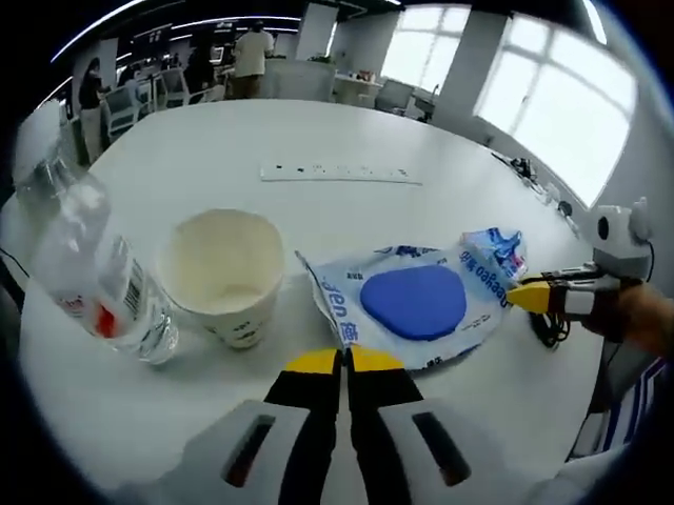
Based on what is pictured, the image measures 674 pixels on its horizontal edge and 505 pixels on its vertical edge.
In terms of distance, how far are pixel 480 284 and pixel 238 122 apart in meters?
0.588

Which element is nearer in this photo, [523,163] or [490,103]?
[523,163]

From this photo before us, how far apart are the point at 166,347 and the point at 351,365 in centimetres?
14.4

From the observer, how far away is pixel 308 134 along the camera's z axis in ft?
1.446

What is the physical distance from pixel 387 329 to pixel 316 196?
19.4 cm

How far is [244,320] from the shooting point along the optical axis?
0.320 feet

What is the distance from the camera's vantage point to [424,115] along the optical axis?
7.900 feet

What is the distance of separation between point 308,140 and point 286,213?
0.244 metres

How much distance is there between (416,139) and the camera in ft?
2.079

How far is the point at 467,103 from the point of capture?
200.7cm

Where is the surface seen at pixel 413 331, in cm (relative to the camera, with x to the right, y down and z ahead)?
(5.6, 6.6, 16.5)

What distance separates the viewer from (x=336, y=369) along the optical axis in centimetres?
9.0

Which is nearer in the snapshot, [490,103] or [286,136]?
[286,136]

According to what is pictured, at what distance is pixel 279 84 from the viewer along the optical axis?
3.561ft

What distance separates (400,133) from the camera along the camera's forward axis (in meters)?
0.636

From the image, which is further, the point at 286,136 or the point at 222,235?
the point at 286,136

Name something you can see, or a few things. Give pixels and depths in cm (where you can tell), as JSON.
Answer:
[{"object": "clear plastic water bottle", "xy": [90, 268]}, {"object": "large white round table", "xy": [210, 148], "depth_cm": 32.7}, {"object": "open paper cup", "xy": [229, 276], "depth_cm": 14.8}, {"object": "blue tissue pack", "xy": [495, 249], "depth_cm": 25.3}, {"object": "flat white face-mask packet", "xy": [339, 294], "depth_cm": 17.6}, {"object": "power strip", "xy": [339, 173], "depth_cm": 34.4}]

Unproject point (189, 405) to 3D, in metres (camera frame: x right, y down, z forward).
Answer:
(-0.111, 0.111, 0.099)
